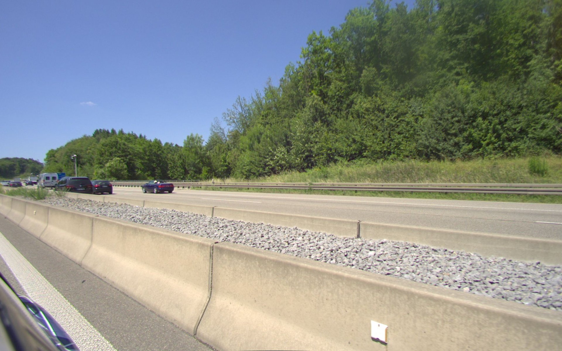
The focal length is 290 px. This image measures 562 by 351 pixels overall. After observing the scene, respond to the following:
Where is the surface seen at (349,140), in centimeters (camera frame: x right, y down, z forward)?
(784, -359, 3143)

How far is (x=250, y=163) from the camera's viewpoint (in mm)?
41098

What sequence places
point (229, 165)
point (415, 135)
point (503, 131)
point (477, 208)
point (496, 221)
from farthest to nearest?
point (229, 165) → point (415, 135) → point (503, 131) → point (477, 208) → point (496, 221)

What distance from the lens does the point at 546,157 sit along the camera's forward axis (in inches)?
775

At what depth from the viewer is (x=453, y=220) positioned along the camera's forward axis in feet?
29.5

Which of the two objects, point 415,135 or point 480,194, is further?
point 415,135

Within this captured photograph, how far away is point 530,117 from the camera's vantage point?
21.1m

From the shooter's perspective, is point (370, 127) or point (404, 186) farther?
point (370, 127)

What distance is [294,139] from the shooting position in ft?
112

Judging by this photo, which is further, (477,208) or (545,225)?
(477,208)

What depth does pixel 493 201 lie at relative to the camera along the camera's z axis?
50.4ft

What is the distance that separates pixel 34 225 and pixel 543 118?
28.5m

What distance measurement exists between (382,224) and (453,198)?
11583 millimetres

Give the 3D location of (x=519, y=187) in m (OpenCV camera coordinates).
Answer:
(13.96, 0.70, 16.76)

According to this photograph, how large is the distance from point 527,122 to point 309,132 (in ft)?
66.9

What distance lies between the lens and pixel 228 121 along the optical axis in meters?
57.9

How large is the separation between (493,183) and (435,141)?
7782mm

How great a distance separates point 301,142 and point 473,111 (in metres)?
16.8

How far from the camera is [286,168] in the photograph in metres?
35.6

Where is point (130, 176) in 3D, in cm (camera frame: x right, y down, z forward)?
(-3783, 57, 7585)

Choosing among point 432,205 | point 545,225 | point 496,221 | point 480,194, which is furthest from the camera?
point 480,194

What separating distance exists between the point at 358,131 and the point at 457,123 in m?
9.57

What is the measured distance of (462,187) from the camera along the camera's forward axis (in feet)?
62.2
